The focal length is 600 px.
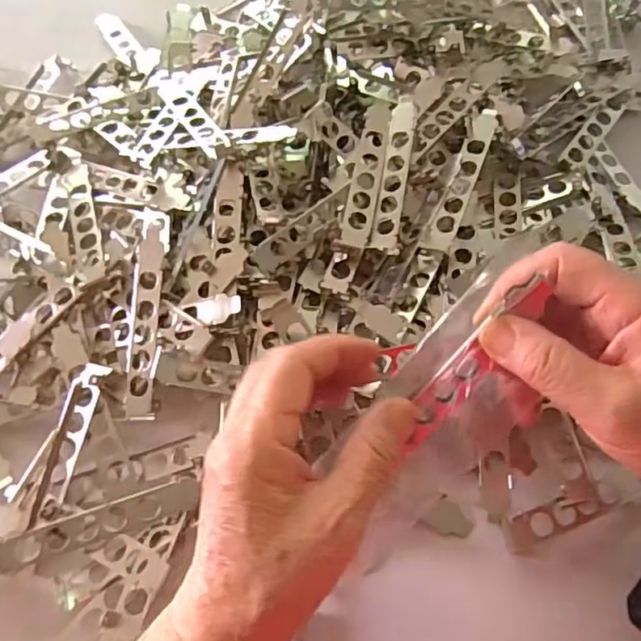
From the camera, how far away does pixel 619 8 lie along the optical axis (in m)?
0.499

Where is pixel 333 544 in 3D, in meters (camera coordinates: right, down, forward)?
(0.006, 0.091, 0.249)

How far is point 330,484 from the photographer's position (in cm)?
25.7

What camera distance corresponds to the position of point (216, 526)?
25.3cm

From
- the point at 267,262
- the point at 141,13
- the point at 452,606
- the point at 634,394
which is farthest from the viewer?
the point at 141,13

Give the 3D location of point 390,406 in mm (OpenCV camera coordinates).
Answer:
(33, 39, 276)

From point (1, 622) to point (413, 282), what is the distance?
12.08 inches

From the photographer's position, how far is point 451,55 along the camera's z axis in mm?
461

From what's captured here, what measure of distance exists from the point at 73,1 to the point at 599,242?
51.7cm

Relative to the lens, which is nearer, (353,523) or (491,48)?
(353,523)

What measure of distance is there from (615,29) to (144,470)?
0.502 meters

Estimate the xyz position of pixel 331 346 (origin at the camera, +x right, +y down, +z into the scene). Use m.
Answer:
(0.006, 0.012, 0.283)

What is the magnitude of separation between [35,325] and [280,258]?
0.519 ft

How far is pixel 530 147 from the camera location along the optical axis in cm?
42.5

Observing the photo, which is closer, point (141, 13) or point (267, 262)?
point (267, 262)

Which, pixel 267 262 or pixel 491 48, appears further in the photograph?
pixel 491 48

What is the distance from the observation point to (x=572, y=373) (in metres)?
0.246

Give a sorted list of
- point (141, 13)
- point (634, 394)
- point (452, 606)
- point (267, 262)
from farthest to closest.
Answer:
point (141, 13) > point (267, 262) > point (452, 606) > point (634, 394)

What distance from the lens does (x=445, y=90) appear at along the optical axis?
429 millimetres

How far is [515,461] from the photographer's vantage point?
36.2 cm

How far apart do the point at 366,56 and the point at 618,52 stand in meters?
0.206

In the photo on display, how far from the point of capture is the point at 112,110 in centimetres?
46.7

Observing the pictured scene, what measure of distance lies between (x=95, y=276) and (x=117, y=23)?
277 millimetres
